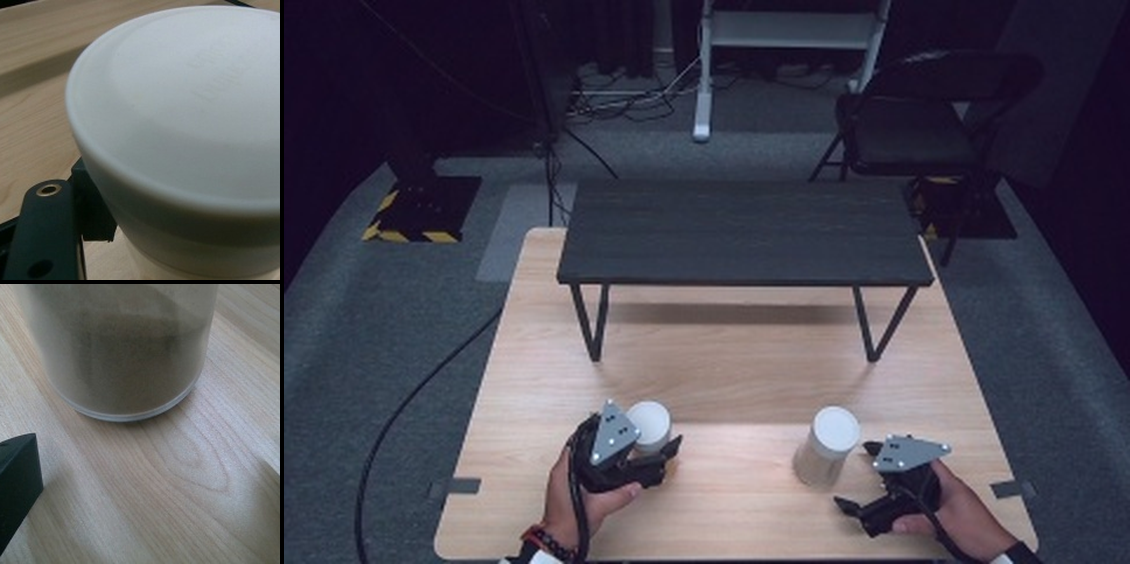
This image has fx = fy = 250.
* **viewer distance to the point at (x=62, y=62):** 28.3 cm
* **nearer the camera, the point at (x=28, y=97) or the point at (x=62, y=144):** the point at (x=62, y=144)
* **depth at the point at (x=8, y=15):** 37.7 cm
